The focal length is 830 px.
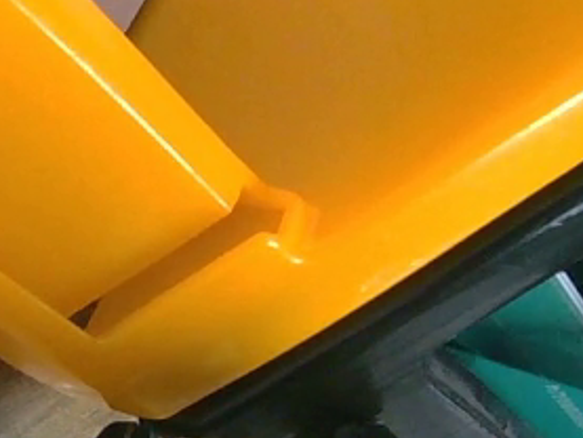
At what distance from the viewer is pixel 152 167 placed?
0.064m

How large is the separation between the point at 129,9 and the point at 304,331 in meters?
0.051

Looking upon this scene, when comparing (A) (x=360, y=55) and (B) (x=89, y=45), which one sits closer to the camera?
(B) (x=89, y=45)

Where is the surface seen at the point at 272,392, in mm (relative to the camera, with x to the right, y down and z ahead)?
(-2, 17, 80)

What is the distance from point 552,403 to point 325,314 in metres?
0.058

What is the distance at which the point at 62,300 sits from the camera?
0.230 feet

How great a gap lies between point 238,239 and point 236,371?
1.7cm

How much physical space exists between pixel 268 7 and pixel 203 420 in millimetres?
45

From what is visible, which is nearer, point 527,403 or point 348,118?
point 348,118

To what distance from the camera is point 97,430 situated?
115mm

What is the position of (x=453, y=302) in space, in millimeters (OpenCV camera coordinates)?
(15, 8, 78)

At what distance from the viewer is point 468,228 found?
74mm

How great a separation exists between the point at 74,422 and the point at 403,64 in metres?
0.068

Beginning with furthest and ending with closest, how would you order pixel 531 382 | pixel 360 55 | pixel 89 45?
pixel 531 382 → pixel 360 55 → pixel 89 45

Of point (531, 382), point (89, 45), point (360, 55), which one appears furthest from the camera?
point (531, 382)

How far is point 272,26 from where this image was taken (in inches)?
3.51

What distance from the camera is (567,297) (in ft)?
0.347

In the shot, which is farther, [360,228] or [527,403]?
[527,403]

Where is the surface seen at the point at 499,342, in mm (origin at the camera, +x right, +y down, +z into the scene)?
(27, 16, 112)

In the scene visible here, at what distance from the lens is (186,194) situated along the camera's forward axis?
6.7cm

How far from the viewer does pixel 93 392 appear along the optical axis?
77 millimetres

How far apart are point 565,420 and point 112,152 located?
88 mm

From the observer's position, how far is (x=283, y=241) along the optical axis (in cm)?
6.9
